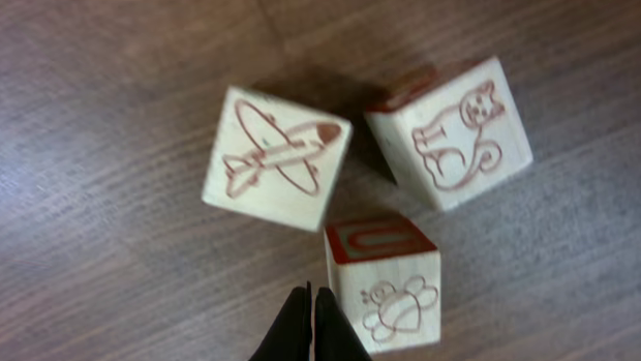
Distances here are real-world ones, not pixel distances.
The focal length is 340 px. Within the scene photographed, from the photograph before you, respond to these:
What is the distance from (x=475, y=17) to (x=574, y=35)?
0.036m

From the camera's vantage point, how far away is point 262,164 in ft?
0.265

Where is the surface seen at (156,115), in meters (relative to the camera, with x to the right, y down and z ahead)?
(-0.052, -0.020, 0.104)

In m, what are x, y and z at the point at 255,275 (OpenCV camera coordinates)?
(-0.023, 0.035, 0.121)

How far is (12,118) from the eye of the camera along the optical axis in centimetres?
9.9

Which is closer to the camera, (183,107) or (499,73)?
(499,73)

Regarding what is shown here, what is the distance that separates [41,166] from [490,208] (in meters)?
0.154

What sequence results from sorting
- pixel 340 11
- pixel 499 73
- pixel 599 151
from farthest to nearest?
pixel 599 151 > pixel 340 11 > pixel 499 73

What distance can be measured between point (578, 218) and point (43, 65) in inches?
7.57

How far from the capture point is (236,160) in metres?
0.080

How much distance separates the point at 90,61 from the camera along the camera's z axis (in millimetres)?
98

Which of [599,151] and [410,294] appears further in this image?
[599,151]

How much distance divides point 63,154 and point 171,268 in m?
0.050

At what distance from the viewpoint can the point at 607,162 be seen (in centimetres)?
12.7

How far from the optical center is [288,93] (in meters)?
0.107

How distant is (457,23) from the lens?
0.108m

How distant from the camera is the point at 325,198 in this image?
85 mm

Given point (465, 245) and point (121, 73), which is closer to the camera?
point (121, 73)

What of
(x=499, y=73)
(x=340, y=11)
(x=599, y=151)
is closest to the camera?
(x=499, y=73)

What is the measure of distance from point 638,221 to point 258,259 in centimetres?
15.0

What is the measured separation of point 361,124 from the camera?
0.112m

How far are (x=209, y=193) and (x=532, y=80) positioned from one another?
11.2cm

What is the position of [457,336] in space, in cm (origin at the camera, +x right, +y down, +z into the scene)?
(5.6, 6.4, 13.9)
